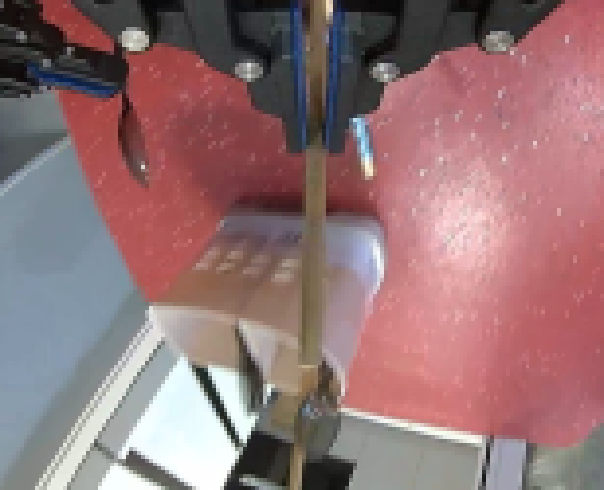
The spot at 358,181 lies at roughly 31.3 centimeters from the camera.
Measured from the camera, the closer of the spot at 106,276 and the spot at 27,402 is the spot at 27,402.
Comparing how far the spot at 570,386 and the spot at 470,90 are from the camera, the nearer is the spot at 470,90.
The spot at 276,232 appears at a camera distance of 31.3 centimeters.
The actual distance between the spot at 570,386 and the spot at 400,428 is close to 170.0 centimeters.
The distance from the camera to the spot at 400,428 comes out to 184.5 centimeters.
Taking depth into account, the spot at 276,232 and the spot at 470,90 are 19.4 centimeters apart.
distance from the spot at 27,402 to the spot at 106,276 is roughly 30.3 centimeters
